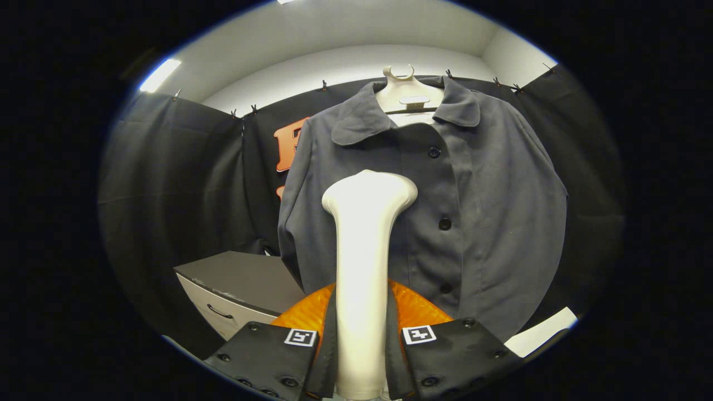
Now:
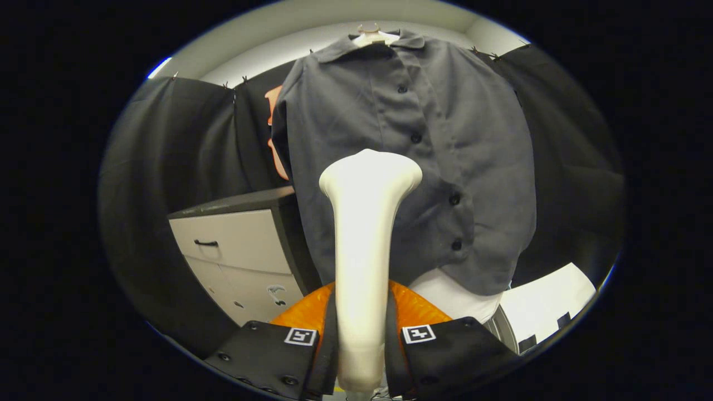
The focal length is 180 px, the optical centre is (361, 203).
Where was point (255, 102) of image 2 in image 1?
[264, 139]
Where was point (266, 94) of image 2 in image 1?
[275, 133]
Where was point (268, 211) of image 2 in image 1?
hidden
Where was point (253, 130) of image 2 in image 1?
[261, 172]
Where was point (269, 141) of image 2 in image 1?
[279, 190]
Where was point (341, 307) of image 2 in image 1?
on the gripper
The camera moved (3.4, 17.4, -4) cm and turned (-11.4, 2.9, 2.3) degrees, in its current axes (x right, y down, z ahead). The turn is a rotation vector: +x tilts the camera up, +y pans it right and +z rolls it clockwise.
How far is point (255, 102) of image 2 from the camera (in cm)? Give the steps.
Same point in image 1: (264, 139)
Lens distortion: too large to triangulate
Depth by eye ≈ 87.4 cm
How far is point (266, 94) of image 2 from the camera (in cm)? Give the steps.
Same point in image 1: (275, 133)
Lens distortion: too large to triangulate
Depth by eye ≈ 86.0 cm
